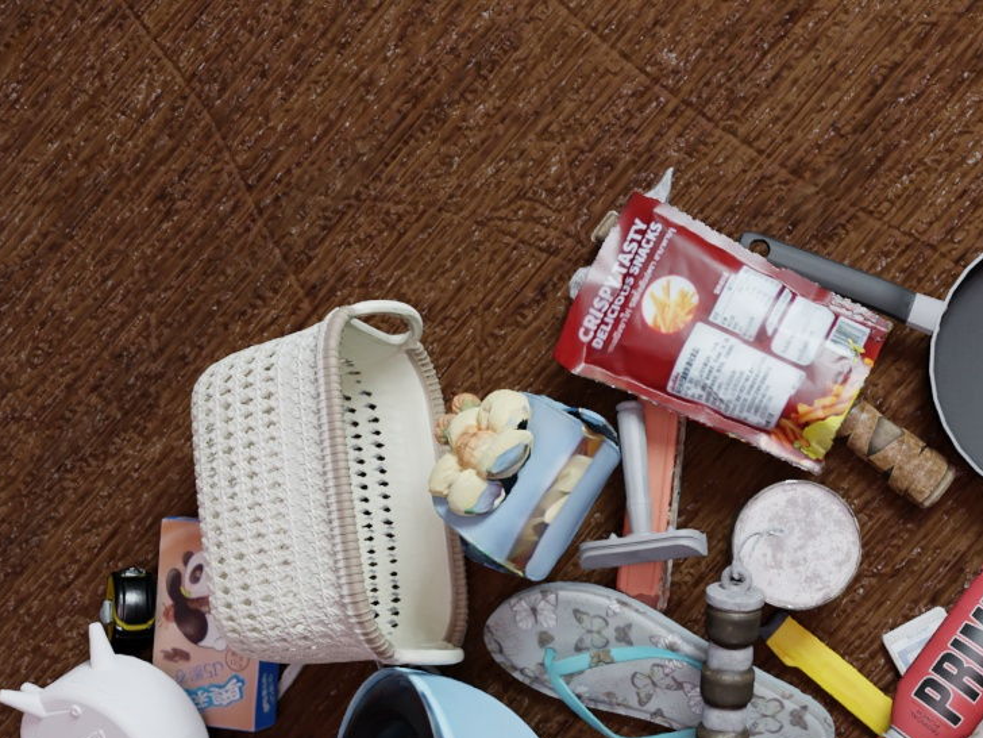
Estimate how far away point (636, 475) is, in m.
0.86
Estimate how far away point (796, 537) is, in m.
0.85
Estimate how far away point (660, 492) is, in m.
0.88
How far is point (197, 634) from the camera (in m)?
0.90
